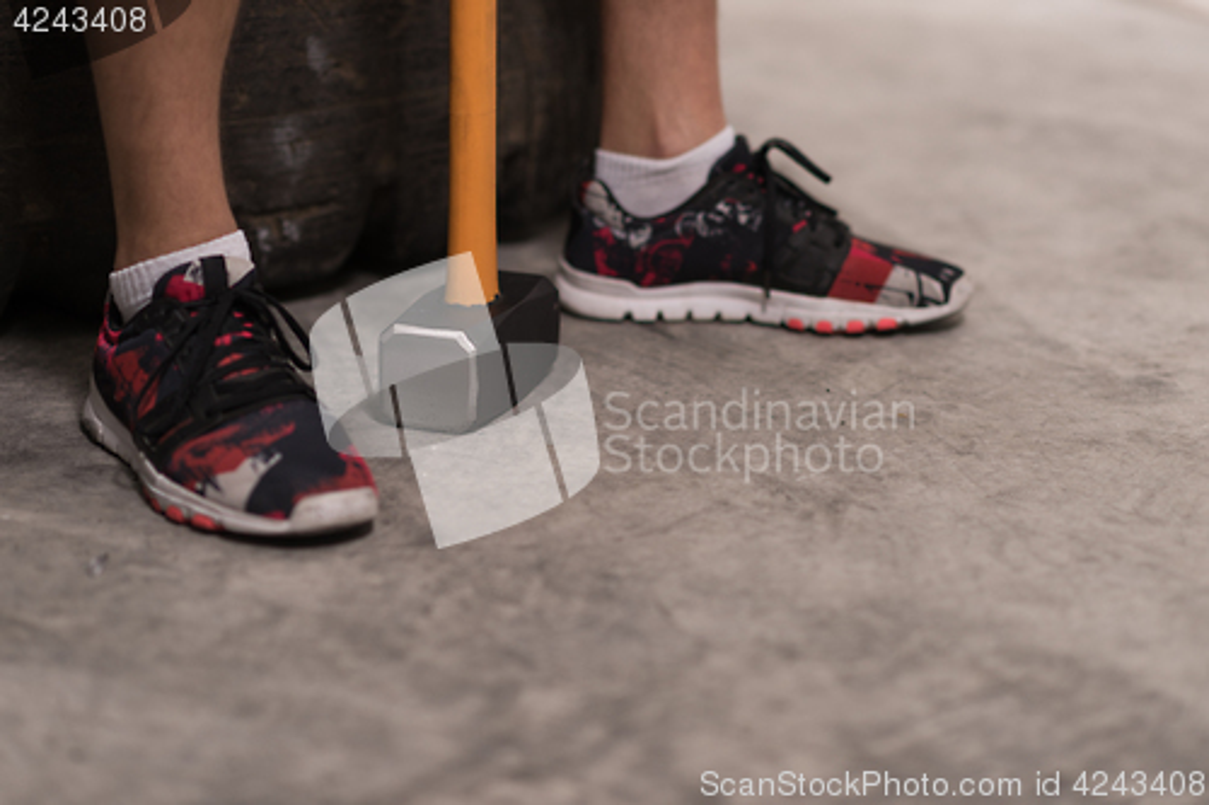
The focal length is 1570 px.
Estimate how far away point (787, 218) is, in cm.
108.4
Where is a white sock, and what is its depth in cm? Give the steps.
Position in the image: (661, 175)
Edges: (610, 189), (733, 146)
Size in pixels = √((733 − 610)² + (189 − 146)²) = 130 px
Actual size ≈ 9.1 cm
Depth = focal length × actual size ÷ size in pixels = 1570 × 9.1 ÷ 130 = 109.9 cm
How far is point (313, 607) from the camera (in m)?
0.788
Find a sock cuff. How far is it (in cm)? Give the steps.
Position in the image: (153, 269)
Edges: (114, 296), (243, 235)
Size in pixels = √((243 − 114)² + (296 − 235)²) = 143 px
Actual size ≈ 8.0 cm
Depth = focal length × actual size ÷ size in pixels = 1570 × 8.0 ÷ 143 = 87.8 cm
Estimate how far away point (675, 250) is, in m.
1.087
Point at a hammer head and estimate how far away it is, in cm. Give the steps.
Position in the image: (467, 356)
Edges: (380, 402), (557, 305)
Size in pixels = √((557 − 380)² + (402 − 305)²) = 202 px
Actual size ≈ 12.0 cm
Depth = focal length × actual size ÷ size in pixels = 1570 × 12.0 ÷ 202 = 93.3 cm
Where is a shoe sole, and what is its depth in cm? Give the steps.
Position in the image: (743, 303)
Edges: (559, 293), (956, 313)
Size in pixels = √((956 − 559)² + (313 − 293)²) = 398 px
Actual size ≈ 27.8 cm
Depth = focal length × actual size ÷ size in pixels = 1570 × 27.8 ÷ 398 = 109.7 cm
